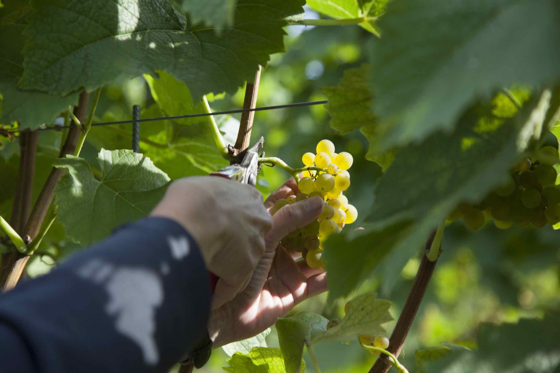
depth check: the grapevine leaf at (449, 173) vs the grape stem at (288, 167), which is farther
The grape stem
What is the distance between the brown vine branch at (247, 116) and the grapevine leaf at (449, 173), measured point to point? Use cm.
~25.6 centimeters
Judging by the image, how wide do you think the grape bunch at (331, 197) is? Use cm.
~7.2 centimeters
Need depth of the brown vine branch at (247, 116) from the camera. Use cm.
~69.8 centimeters
